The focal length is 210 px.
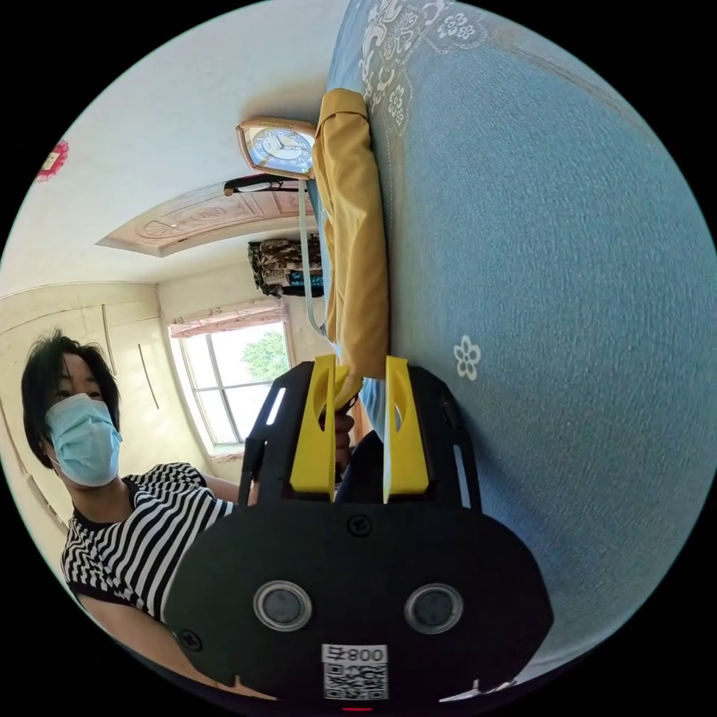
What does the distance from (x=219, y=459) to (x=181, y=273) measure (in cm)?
384.6

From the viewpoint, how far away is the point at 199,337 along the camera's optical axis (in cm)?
327.1

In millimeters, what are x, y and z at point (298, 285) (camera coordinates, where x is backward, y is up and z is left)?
(-2744, 1110, 859)

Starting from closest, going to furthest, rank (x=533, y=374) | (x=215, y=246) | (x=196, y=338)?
(x=533, y=374), (x=215, y=246), (x=196, y=338)

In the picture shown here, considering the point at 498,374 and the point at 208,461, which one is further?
the point at 208,461

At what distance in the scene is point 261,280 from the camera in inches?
94.29

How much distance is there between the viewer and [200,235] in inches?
68.59

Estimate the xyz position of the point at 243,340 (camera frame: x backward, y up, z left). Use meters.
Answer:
(-3.467, 0.453, 2.126)

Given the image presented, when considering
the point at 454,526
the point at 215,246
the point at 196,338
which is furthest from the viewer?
the point at 196,338

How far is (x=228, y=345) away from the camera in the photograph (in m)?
3.445

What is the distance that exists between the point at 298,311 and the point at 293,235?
1.343 meters

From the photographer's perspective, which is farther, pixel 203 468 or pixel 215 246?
pixel 203 468

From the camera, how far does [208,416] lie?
12.573 feet

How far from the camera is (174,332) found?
3004mm

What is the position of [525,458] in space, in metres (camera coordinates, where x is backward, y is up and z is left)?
(-0.072, -0.043, -0.076)

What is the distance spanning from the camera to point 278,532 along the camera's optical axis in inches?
1.64

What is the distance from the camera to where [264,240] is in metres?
2.199

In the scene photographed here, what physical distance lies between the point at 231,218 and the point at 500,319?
251.2 centimetres

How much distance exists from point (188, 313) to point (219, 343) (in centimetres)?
83.8

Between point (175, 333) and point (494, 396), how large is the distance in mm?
4624

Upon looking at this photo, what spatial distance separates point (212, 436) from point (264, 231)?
4.366 metres

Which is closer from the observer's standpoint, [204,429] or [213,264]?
[213,264]

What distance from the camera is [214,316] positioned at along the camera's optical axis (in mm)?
3024
